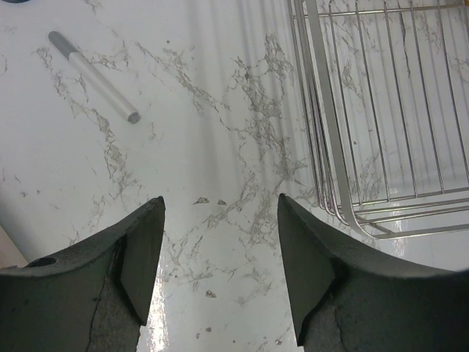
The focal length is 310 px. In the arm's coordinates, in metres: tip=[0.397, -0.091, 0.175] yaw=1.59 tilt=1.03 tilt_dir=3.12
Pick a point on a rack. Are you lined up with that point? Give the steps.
Rack: pixel (381, 43)
Going straight down, the gripper lands at: (211, 207)
Offset right in the image ≈ 0.190 m
Offset up in the image ≈ 0.179 m
Image right, in the arm's axes = (cos(yaw), sin(yaw)) = (cos(1.59), sin(1.59)) = (-0.019, 1.000)
Image up, in the arm's axes = (-sin(yaw), cos(yaw)) = (-1.000, -0.019)
Move = offset right × image right + offset up × image up = 0.190 × (-0.019, 1.000) + 0.179 × (-1.000, -0.019) = (-0.183, 0.187) m
Goal = tip + move = (0.397, -0.091) + (-0.183, 0.187) = (0.214, 0.096) m
Distance to move = √((-0.183)² + 0.187²) = 0.262 m
Lined up (within 0.02 m)? 0.262 ≥ 0.02, so no
